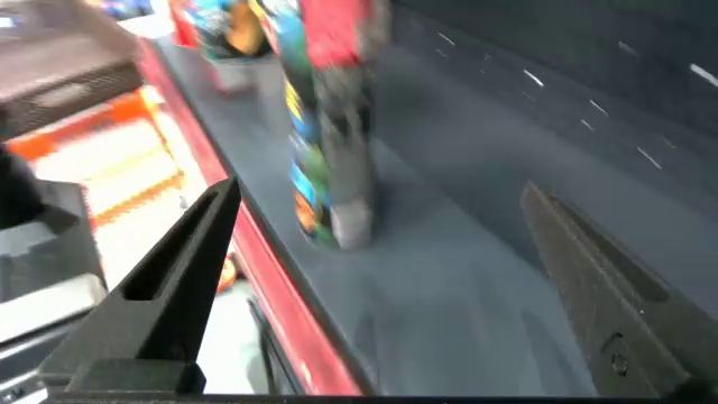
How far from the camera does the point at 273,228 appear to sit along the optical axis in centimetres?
30.9

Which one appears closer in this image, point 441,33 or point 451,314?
point 451,314

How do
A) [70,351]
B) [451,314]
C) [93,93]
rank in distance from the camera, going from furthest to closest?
1. [93,93]
2. [451,314]
3. [70,351]

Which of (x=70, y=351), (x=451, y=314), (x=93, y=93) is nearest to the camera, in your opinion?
(x=70, y=351)

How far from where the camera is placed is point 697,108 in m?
0.275

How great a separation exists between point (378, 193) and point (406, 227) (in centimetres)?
4.5

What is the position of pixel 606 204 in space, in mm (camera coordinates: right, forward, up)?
(209, 307, -3)

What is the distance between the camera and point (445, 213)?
314 mm

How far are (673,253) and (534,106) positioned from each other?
0.185 metres

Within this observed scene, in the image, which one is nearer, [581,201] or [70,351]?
[70,351]

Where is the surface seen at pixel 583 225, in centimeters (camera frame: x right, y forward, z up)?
(6.0, 9.7, -0.6)

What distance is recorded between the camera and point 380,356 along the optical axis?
9.28 inches

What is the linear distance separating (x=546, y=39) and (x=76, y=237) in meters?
0.586

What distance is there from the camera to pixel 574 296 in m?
0.092

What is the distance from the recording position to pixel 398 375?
0.746 feet

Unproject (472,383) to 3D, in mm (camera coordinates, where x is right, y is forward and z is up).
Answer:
(70, 223, -111)

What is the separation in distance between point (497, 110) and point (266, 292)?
0.307 metres

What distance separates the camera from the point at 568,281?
0.095m

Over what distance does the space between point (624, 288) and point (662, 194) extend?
30.4 cm

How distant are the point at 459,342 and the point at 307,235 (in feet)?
0.449

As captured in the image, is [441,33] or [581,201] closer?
[581,201]

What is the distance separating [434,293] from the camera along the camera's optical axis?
0.870 feet

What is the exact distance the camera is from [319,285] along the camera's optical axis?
0.272 metres
